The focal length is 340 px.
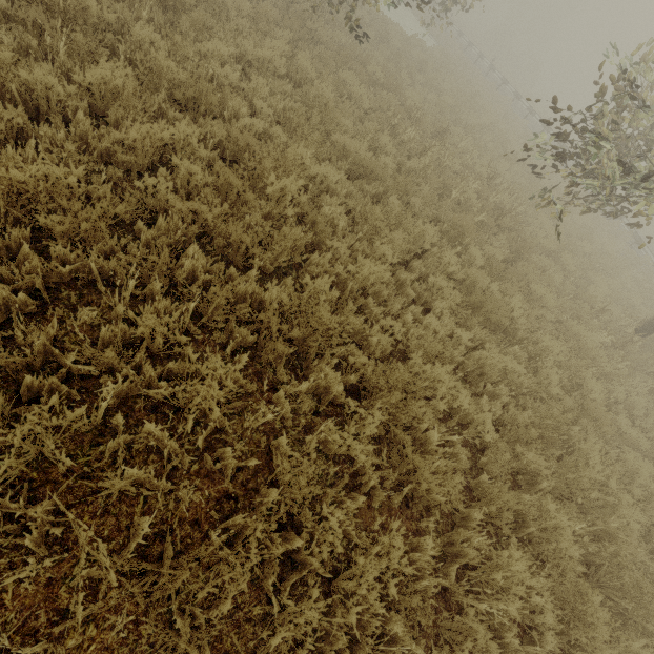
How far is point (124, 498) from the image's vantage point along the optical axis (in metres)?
2.46

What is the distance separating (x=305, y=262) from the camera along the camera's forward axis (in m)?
4.81

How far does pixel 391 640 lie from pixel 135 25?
788cm

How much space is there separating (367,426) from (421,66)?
677 inches

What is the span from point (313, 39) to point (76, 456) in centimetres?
1139

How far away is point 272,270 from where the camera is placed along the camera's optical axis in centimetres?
427

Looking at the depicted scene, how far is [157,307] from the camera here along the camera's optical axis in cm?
301

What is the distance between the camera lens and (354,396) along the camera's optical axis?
401 centimetres

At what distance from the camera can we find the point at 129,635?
2136 millimetres

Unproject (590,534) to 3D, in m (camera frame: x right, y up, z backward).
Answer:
(3.45, -2.72, -4.46)

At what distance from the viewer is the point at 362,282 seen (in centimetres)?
468

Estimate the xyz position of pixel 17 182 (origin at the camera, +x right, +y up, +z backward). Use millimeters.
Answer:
(-2670, 1246, -2868)

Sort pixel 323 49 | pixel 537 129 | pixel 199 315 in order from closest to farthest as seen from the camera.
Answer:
1. pixel 199 315
2. pixel 323 49
3. pixel 537 129

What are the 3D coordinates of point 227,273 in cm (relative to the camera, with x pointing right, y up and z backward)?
(-115, 62, -388)

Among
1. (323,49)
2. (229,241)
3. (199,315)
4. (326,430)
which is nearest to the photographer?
(326,430)

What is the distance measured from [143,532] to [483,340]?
17.1 ft

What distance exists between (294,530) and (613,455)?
595 centimetres

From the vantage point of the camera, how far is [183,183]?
4049 millimetres

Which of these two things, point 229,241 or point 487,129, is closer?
point 229,241

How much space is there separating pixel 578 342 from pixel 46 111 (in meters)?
9.61

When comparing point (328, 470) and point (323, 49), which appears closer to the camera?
point (328, 470)

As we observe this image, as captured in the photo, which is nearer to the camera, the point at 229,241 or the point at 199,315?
the point at 199,315

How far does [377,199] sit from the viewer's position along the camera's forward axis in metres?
6.94
